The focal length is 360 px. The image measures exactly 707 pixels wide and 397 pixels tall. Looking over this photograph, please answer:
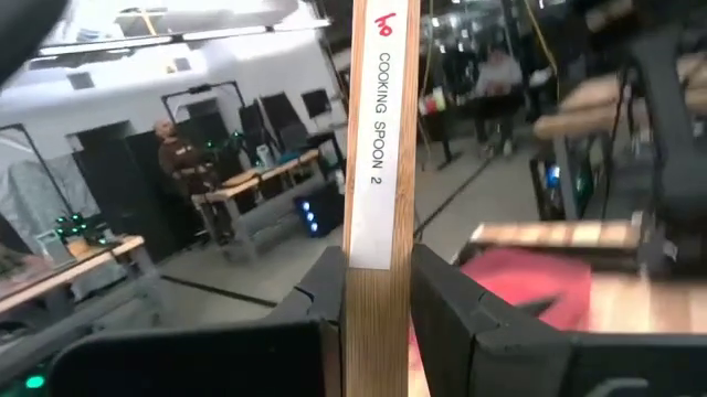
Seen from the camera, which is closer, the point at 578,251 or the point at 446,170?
the point at 578,251

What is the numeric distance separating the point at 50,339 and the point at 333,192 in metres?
2.534

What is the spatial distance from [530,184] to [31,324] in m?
3.978

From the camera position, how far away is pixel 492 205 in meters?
3.136

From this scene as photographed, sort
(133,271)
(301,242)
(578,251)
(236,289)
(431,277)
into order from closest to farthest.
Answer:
1. (431,277)
2. (578,251)
3. (133,271)
4. (236,289)
5. (301,242)

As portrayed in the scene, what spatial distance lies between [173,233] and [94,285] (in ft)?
5.779

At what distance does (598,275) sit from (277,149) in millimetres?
3647

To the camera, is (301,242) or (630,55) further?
(301,242)

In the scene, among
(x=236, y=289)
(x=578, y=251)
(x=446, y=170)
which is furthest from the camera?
(x=446, y=170)

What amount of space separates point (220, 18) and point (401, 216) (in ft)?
15.615

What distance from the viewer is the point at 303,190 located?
382.4 cm

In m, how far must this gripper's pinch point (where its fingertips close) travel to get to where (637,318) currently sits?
0.572

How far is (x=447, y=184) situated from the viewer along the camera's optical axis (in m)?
4.033

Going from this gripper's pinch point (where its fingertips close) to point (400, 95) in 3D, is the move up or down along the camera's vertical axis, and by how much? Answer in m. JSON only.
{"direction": "up", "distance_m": 0.048}

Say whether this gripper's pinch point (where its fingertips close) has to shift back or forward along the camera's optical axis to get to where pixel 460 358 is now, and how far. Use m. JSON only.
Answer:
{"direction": "back", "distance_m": 0.038}

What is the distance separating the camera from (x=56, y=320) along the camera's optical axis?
2303mm

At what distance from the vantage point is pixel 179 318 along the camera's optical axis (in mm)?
2999

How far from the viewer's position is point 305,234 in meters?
4.006

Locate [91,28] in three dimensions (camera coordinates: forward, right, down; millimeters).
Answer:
(3513, -2627, -1730)

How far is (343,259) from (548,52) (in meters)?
4.731

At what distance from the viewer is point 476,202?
3304mm

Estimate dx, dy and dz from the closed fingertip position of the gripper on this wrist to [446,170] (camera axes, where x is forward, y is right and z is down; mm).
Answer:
(4462, 1152, -424)

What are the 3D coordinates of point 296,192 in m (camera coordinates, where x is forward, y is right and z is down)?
(3.781, -0.624, -0.102)

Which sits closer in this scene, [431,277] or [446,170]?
[431,277]

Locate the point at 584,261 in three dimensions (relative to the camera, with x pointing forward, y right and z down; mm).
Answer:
(641, 414, 108)

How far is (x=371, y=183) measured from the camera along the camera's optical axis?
98 millimetres

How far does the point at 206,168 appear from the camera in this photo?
3.483 meters
